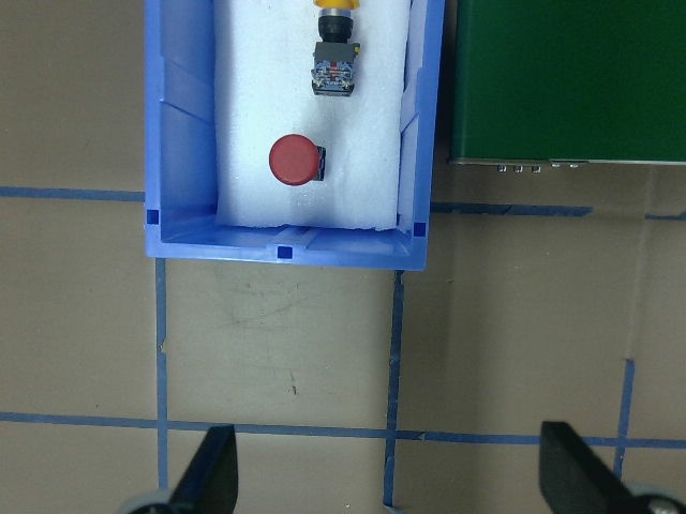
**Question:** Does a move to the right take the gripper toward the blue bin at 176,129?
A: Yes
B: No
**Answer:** B: No

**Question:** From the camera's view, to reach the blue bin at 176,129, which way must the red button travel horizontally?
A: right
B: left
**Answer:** B: left

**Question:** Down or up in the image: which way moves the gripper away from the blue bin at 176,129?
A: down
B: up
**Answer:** A: down

